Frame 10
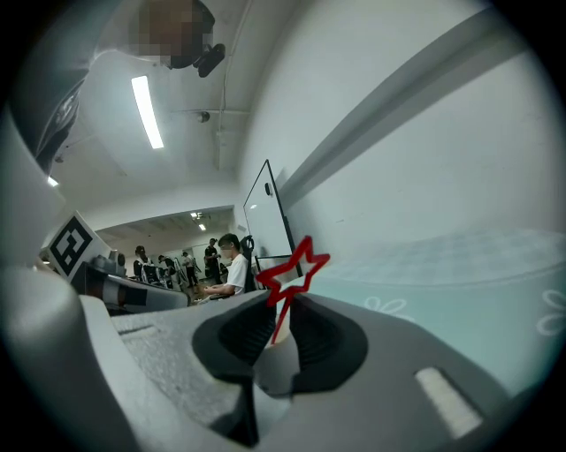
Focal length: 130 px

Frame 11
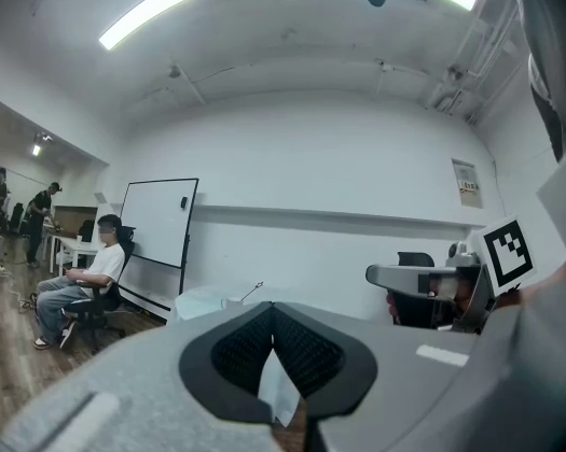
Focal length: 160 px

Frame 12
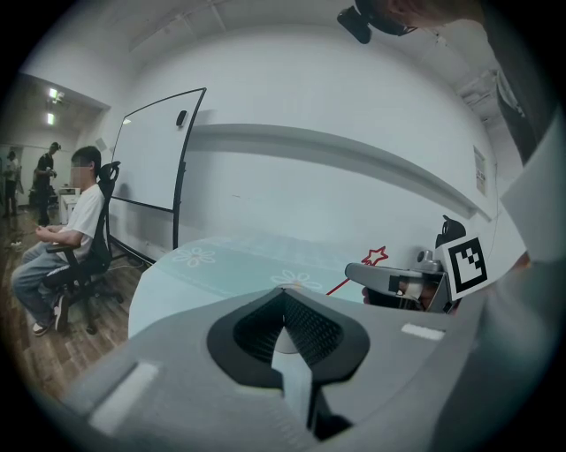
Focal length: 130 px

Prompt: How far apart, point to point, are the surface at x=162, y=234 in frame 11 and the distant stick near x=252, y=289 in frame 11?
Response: ~109 centimetres

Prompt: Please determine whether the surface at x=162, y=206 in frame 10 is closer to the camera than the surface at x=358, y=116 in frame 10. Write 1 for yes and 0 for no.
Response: 0

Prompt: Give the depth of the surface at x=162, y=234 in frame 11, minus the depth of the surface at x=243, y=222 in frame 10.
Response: -159 centimetres

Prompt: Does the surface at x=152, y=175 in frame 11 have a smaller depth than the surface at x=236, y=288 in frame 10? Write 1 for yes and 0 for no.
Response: 0

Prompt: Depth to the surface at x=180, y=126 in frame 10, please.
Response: ~167 centimetres

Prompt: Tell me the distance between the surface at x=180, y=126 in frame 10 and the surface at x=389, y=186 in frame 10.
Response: ~302 centimetres

